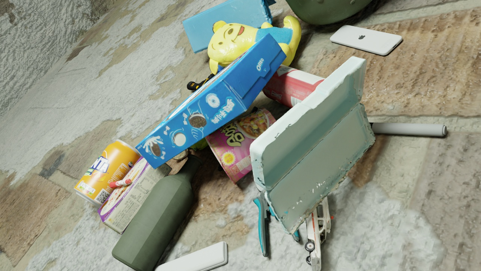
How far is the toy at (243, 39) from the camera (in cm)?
74.5
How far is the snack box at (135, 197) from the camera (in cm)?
66.0
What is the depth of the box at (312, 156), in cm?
41.2
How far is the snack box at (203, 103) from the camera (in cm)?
58.6
